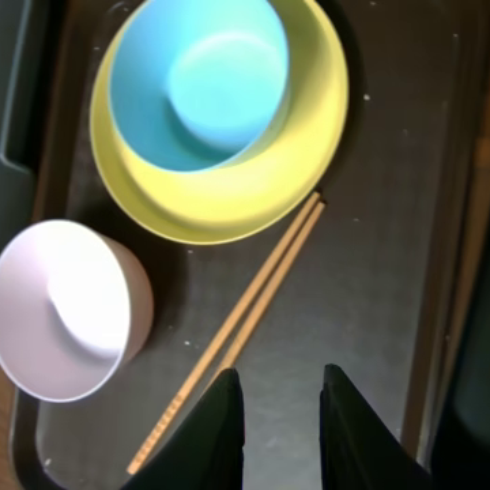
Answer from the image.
Tell the distance of the fingers tips to the light blue bowl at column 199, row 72. I need it in cm. Digits only.
=> 27.0
